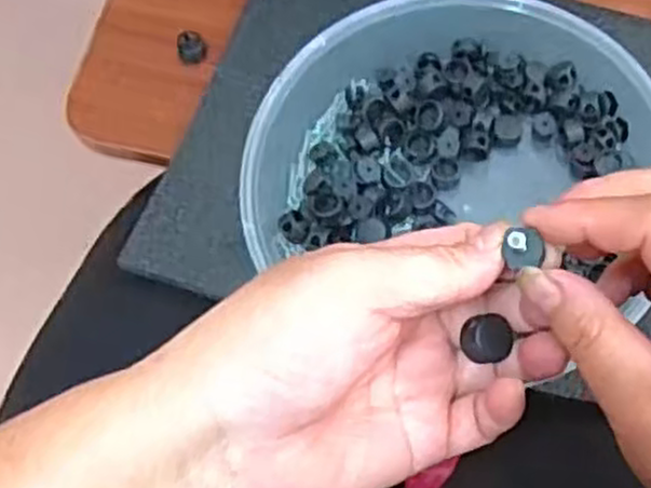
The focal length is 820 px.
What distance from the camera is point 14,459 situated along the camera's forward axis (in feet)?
0.750

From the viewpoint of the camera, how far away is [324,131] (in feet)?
1.619

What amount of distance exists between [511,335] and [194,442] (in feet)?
0.367

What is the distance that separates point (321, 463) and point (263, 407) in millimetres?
26

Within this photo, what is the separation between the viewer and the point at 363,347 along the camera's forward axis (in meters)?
0.234

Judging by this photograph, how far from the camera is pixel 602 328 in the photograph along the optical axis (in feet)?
0.773

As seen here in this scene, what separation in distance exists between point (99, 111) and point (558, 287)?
1.241 feet

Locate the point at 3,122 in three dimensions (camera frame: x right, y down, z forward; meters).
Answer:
(-0.427, -0.158, 1.266)

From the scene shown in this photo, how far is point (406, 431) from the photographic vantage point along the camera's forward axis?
0.867 ft

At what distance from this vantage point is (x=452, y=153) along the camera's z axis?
476mm

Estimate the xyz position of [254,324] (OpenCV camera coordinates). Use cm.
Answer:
(-1.8, 2.3, 23.3)

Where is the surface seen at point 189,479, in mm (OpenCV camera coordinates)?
(-36, 66, 232)

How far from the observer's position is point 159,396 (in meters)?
0.232

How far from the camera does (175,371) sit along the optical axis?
237 mm

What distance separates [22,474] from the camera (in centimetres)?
22.6

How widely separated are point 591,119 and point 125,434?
13.32 inches
